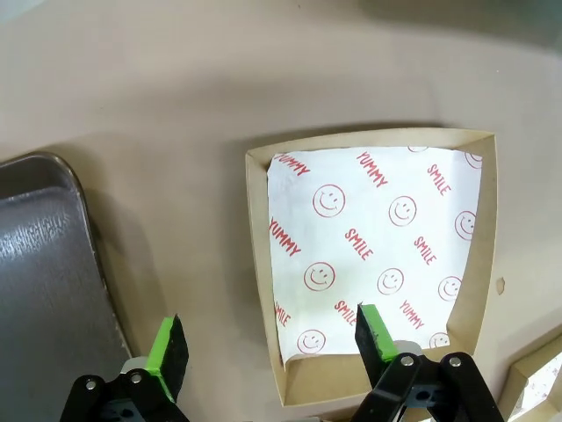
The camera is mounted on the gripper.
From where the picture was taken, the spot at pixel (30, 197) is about 15 centimeters away.
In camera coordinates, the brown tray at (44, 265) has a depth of 16 centimeters.
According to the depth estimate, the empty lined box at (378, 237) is 18 centimeters from the camera.
